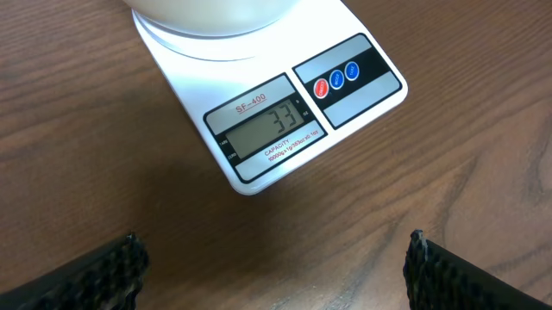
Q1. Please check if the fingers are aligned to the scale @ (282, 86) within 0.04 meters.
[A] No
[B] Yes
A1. [B]

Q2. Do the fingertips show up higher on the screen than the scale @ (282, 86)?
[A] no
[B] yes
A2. [A]

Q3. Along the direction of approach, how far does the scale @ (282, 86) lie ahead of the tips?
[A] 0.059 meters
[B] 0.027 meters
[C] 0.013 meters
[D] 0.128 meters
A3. [D]

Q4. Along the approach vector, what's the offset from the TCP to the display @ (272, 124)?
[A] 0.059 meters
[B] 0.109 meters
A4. [B]

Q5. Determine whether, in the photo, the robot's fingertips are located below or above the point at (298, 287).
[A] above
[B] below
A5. [A]

